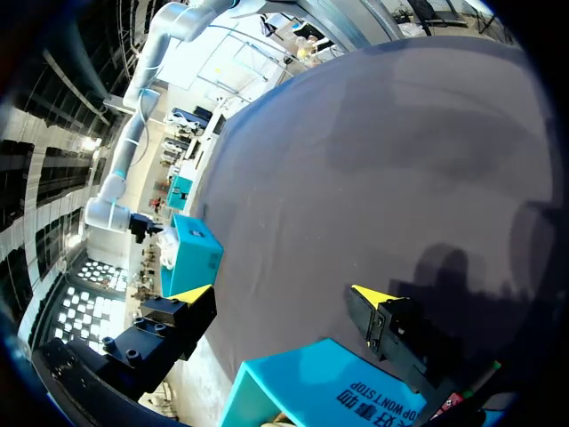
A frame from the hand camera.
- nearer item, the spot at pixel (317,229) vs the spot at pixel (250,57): The spot at pixel (317,229)
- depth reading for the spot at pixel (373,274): 21.2 centimetres
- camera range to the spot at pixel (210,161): 102.7 centimetres
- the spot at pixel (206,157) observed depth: 144.8 centimetres
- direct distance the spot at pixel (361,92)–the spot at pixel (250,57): 353.0 centimetres
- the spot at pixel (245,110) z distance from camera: 82.6 centimetres
